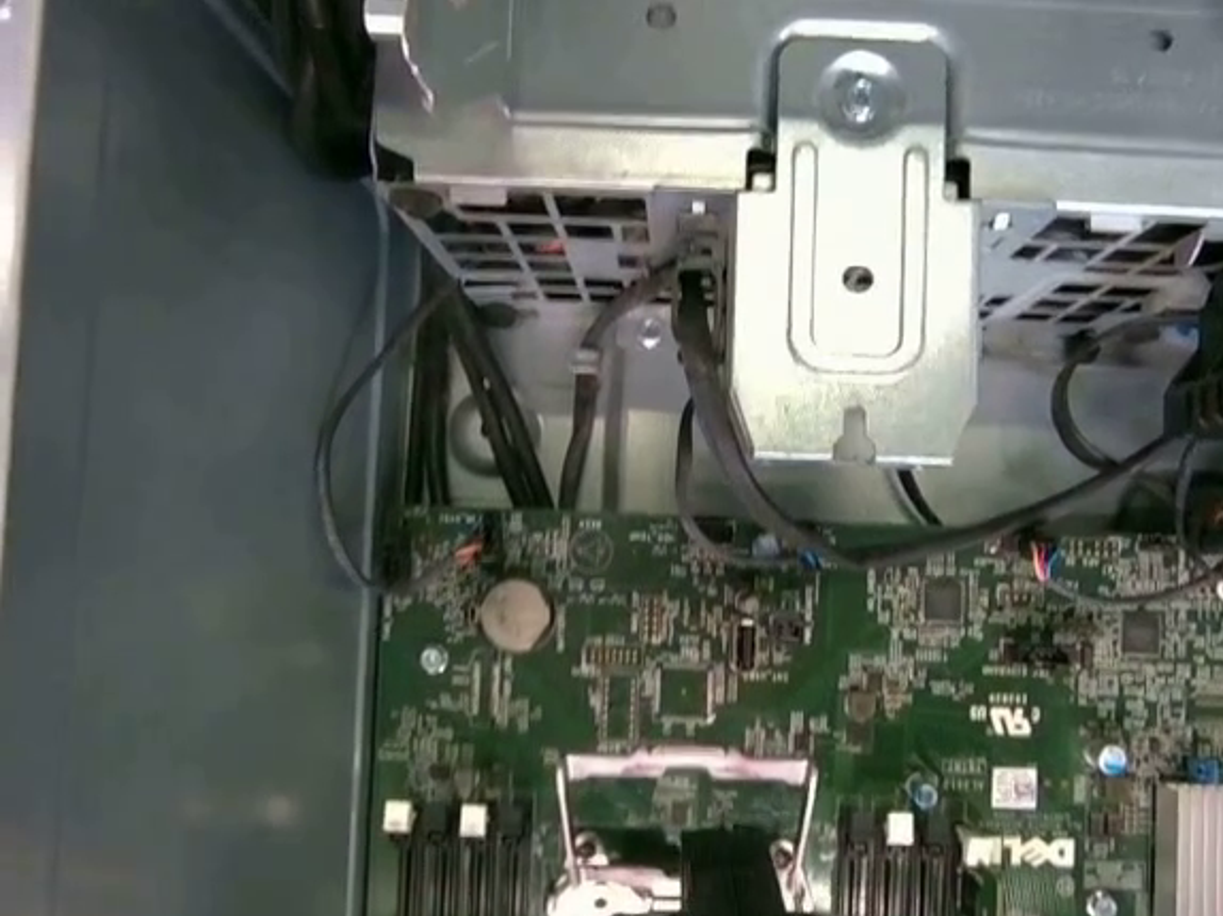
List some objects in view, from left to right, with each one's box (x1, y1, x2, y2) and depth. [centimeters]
1. black cable: [313, 285, 454, 594], 22.8 cm
2. black cable: [450, 290, 554, 509], 25.5 cm
3. black cable: [558, 262, 678, 511], 26.1 cm
4. black cable: [673, 273, 1170, 567], 18.0 cm
5. black cable: [673, 400, 788, 569], 23.6 cm
6. silver metal bracket: [731, 23, 978, 467], 16.5 cm
7. black cable: [895, 469, 944, 528], 25.0 cm
8. black cable: [1050, 313, 1197, 503], 23.4 cm

